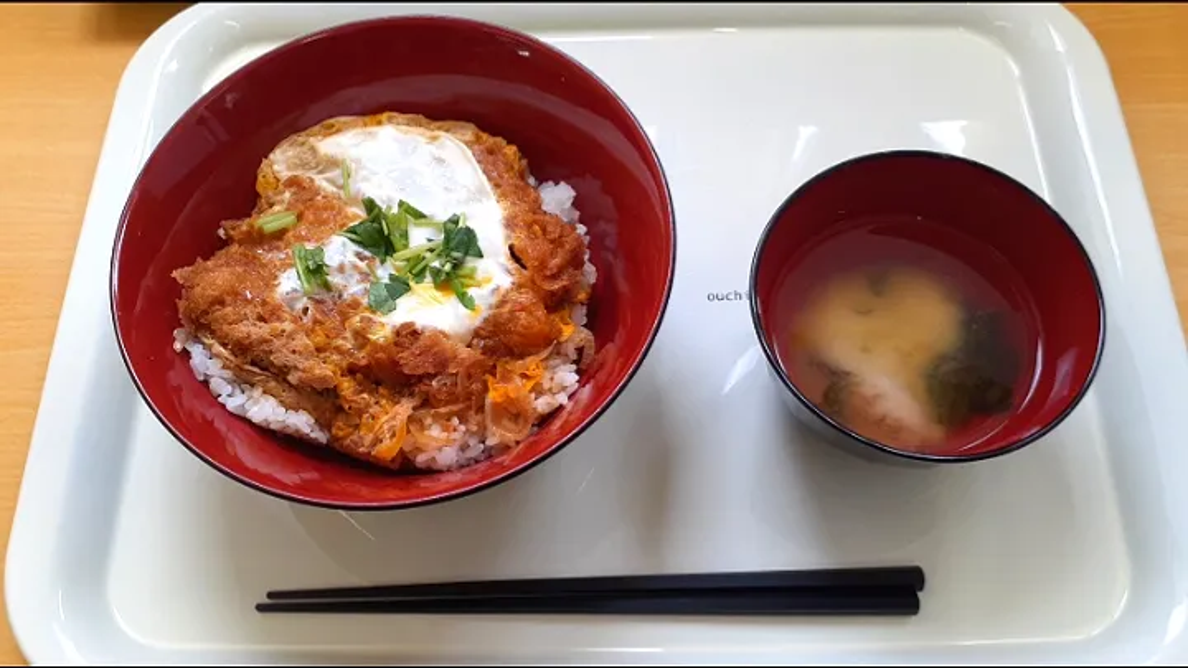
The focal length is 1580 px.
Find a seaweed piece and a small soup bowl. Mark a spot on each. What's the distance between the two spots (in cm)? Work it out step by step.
Seaweed piece: at (974, 371), depth: about 50.4 cm
Small soup bowl: at (967, 266), depth: about 52.2 cm
Difference across the image: about 3.5 cm
Depth difference = 52.2 - 50.4 = 1.8 cm
Straight-line distance = sqrt(difference across the image^2 + depth difference^2) = sqrt(3.5^2 + 1.8^2) = 3.9 cm
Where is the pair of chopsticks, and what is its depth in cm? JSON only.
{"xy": [627, 596], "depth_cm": 48.4}
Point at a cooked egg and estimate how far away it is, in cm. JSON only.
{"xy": [423, 188], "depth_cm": 49.9}
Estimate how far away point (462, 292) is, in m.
0.481
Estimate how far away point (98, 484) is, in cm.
50.1
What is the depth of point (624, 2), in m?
0.587
